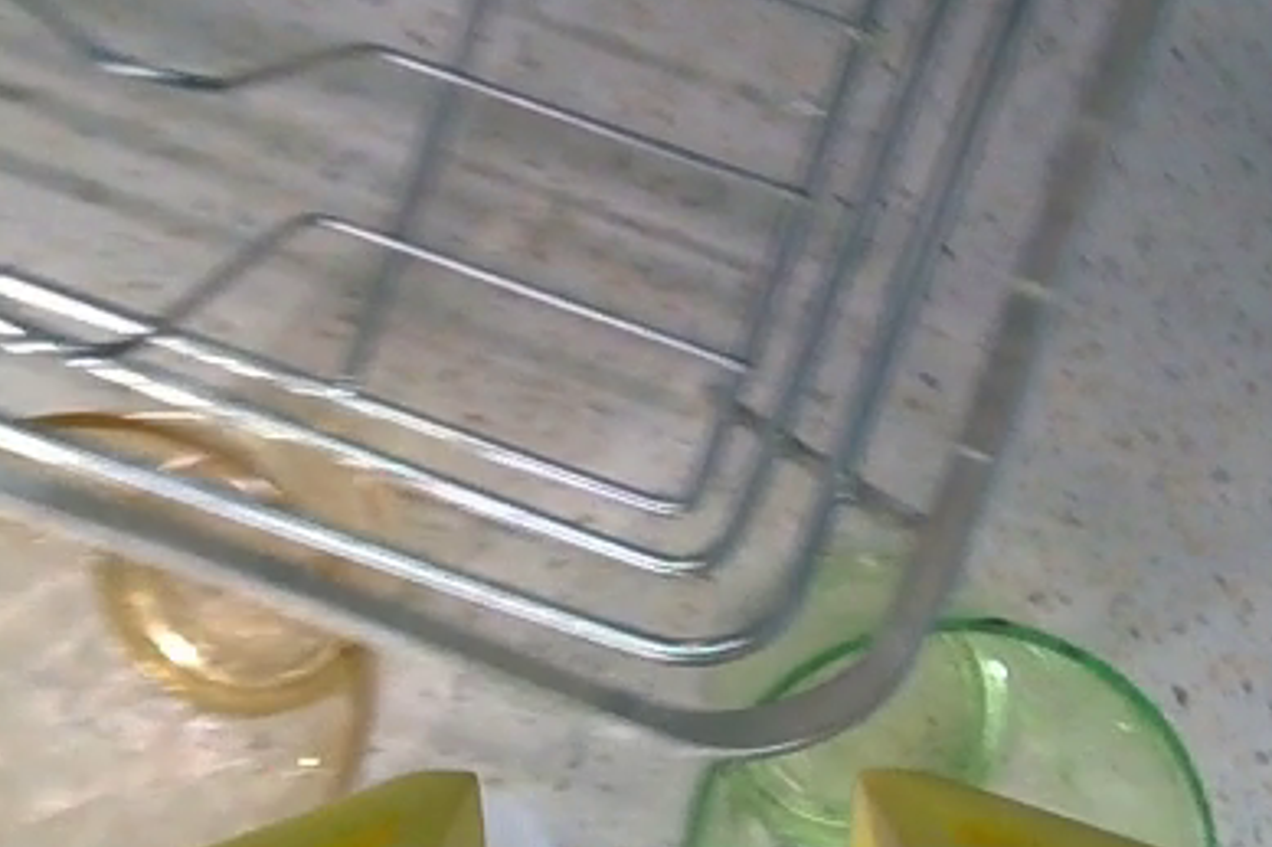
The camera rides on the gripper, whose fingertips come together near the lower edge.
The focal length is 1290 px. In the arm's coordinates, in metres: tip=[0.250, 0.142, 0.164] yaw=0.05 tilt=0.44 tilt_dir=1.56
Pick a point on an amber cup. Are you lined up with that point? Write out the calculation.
Amber cup: pixel (53, 691)
Going straight down, the gripper lands at: (637, 526)
Offset right in the picture ≈ -0.114 m
Offset up in the picture ≈ -0.031 m
Picture right, in the arm's axes = (cos(yaw), sin(yaw)) = (cos(0.05), sin(0.05)) = (0.999, 0.050)
Picture up, in the arm's axes = (-sin(yaw), cos(yaw)) = (-0.050, 0.999)
Move = offset right × picture right + offset up × picture up = -0.114 × (0.999, 0.050) + (-0.031) × (-0.050, 0.999) = (-0.112, -0.037) m
Target = tip + move = (0.250, 0.142) + (-0.112, -0.037) = (0.138, 0.105) m
Distance to move = √((-0.112)² + (-0.037)²) = 0.118 m
Lined up (within 0.02 m)? 0.118 ≥ 0.02, so no
